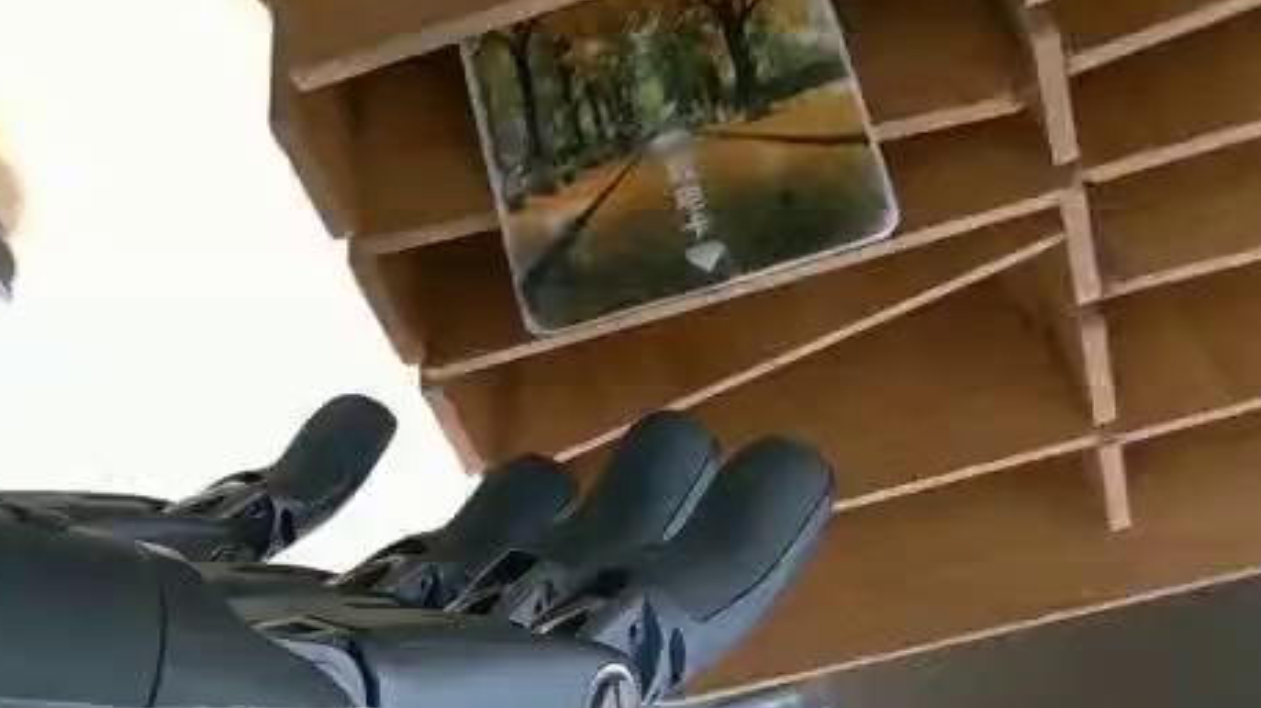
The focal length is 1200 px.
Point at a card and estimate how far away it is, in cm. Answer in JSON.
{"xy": [681, 152], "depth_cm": 17.1}
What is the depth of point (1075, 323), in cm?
19.2
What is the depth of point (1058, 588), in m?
0.213
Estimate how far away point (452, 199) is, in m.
0.180
